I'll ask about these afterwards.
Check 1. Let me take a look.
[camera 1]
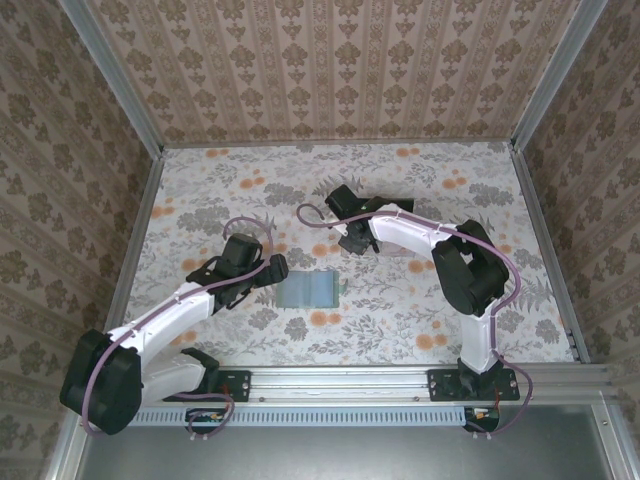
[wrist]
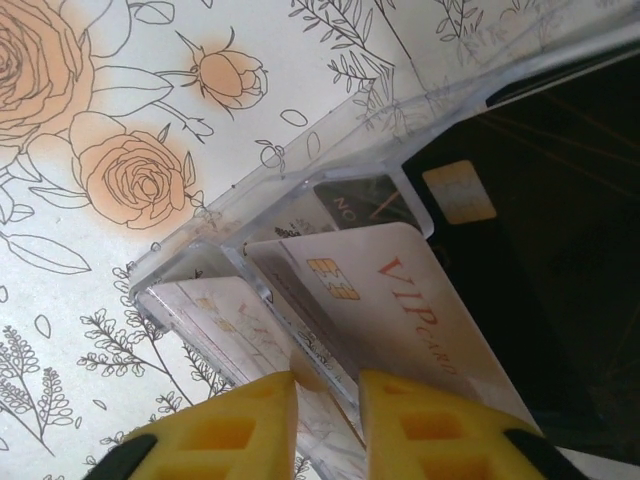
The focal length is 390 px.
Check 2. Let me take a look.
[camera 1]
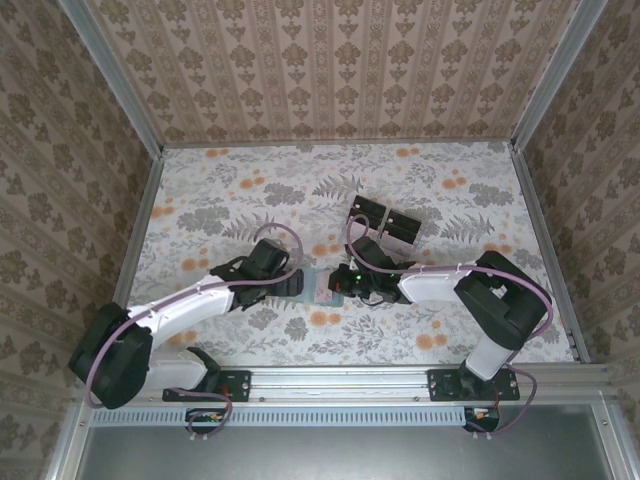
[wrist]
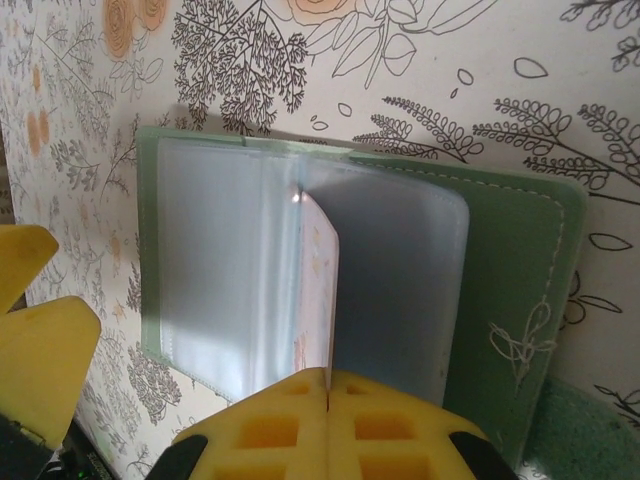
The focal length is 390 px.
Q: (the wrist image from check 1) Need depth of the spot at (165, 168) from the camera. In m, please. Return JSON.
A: {"result_m": 0.110}
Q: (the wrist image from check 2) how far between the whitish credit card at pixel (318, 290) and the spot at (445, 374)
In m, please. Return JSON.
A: {"result_m": 0.041}
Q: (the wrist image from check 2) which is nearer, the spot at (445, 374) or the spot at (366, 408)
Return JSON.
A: {"result": "spot at (366, 408)"}
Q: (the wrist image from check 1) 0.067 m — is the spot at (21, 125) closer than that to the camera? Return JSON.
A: {"result": false}
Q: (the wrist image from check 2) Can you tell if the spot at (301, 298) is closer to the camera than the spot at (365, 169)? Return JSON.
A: {"result": false}
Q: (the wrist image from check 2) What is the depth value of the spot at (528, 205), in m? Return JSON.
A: {"result_m": 0.080}
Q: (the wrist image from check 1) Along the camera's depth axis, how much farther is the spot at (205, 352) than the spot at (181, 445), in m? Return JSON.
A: {"result_m": 0.056}
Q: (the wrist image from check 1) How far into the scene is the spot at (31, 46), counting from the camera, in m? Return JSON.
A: {"result_m": 0.095}
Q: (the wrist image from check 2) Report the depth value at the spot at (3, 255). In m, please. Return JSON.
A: {"result_m": 0.185}
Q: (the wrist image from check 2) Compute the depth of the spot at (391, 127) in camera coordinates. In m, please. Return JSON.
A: {"result_m": 0.100}
